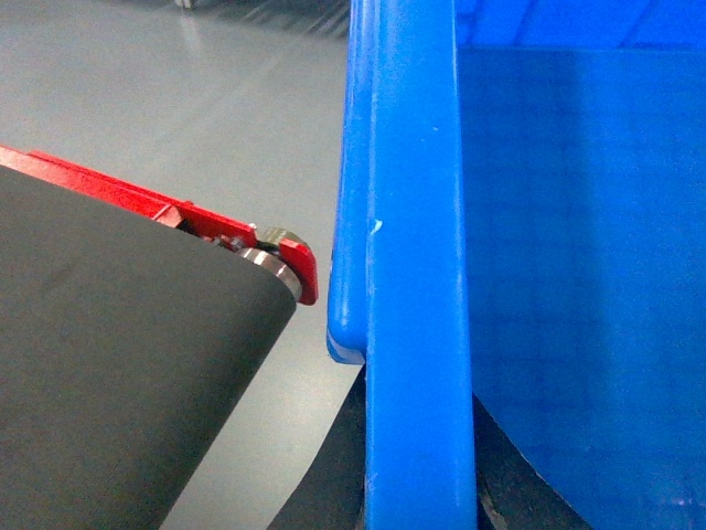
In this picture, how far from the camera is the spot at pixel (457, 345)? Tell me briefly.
The spot at pixel (457, 345) is at a depth of 2.6in.
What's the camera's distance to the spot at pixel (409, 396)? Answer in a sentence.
The camera sees the spot at pixel (409, 396) at a depth of 2.5in.
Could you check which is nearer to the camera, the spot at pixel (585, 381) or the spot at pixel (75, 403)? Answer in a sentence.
The spot at pixel (585, 381) and the spot at pixel (75, 403) differ in depth, and the closer of them is the spot at pixel (585, 381).
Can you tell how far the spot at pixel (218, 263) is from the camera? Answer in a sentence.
The spot at pixel (218, 263) appears at a camera distance of 17.4in.
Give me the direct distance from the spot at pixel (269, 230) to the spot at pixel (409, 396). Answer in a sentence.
The Euclidean distance from the spot at pixel (269, 230) to the spot at pixel (409, 396) measures 16.5in.
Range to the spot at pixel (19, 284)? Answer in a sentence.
From the lens, the spot at pixel (19, 284) is about 16.5in away.
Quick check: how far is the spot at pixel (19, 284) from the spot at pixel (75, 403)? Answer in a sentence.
distance from the spot at pixel (19, 284) to the spot at pixel (75, 403) is roughly 6.2in
